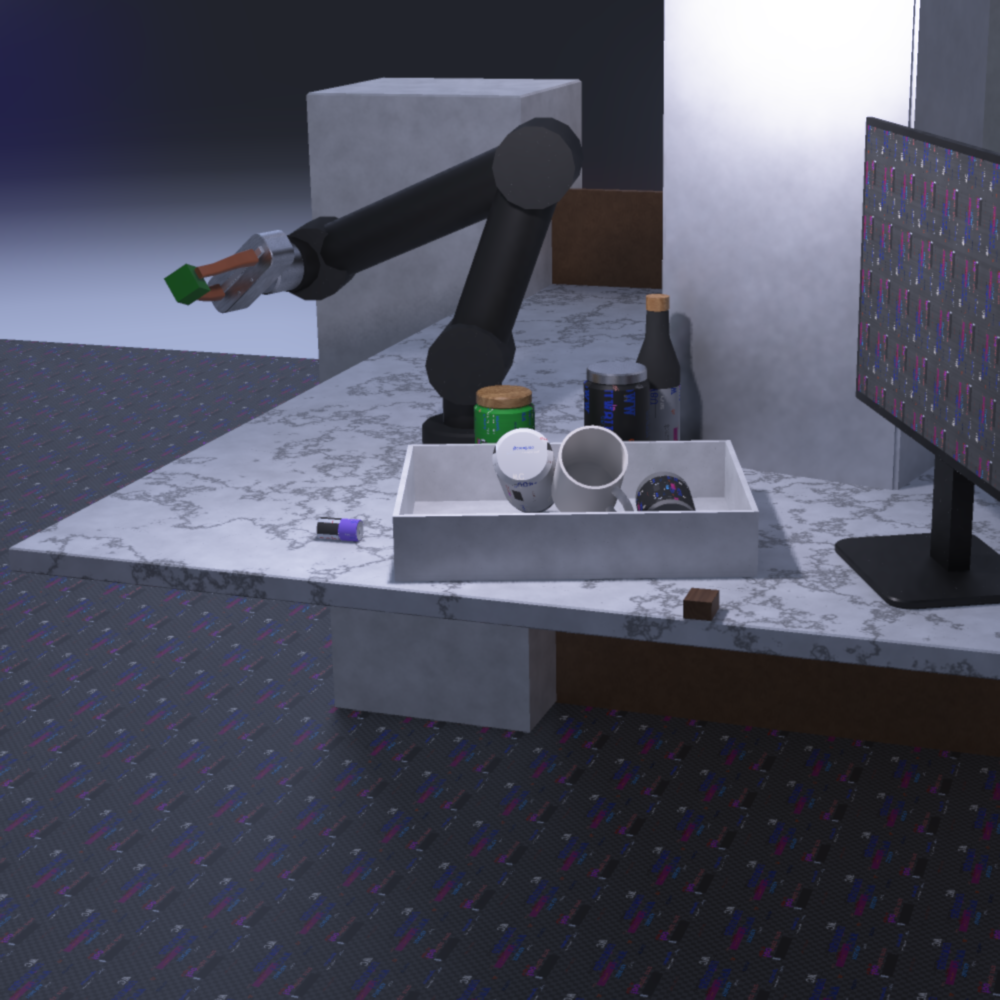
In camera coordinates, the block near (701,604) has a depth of 1.97 metres.
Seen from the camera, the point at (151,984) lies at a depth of 3.02 metres.
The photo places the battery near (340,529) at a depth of 2.24 metres.
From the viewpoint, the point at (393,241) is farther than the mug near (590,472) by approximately 0.48 metres.
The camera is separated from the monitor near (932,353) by 2.06 metres.
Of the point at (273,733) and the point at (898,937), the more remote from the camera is the point at (273,733).
